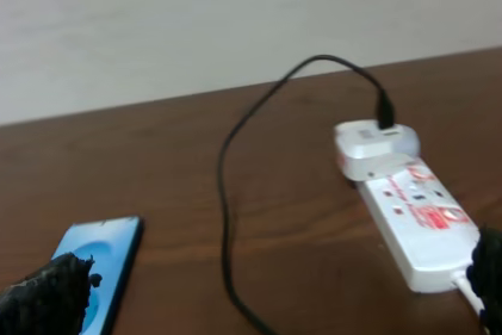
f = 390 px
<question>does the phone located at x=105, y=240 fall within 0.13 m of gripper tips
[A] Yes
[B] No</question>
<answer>[B]</answer>
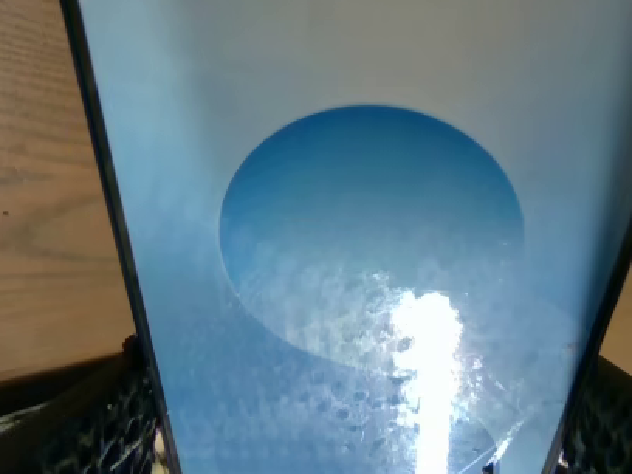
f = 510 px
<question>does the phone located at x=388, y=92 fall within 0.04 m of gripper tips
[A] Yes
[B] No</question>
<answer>[B]</answer>
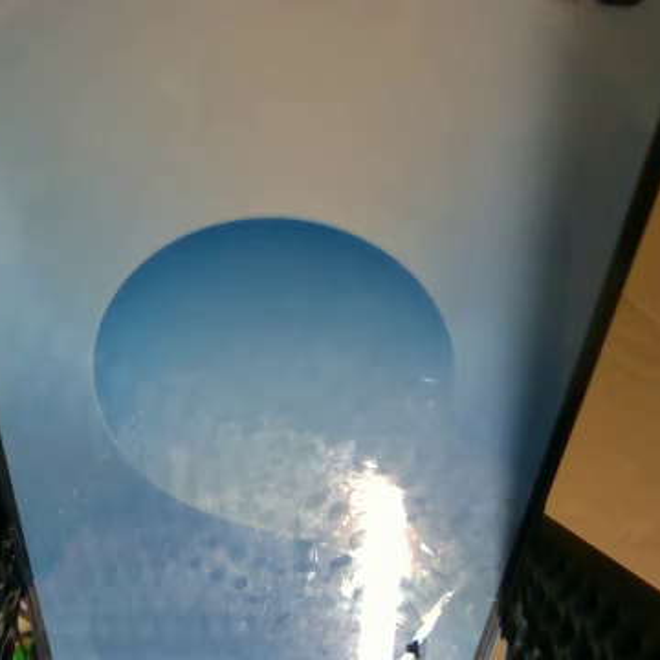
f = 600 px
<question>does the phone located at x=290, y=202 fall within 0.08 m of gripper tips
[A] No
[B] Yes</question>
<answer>[B]</answer>
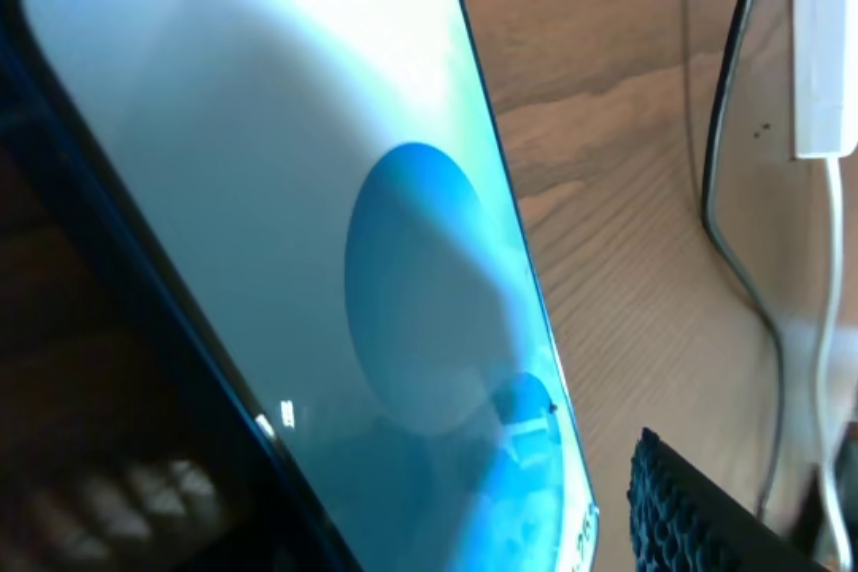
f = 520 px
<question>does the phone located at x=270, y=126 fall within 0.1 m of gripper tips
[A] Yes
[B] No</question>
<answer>[A]</answer>
